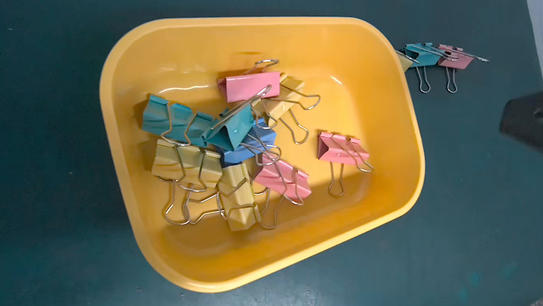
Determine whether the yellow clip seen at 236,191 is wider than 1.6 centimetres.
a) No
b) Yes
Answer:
b
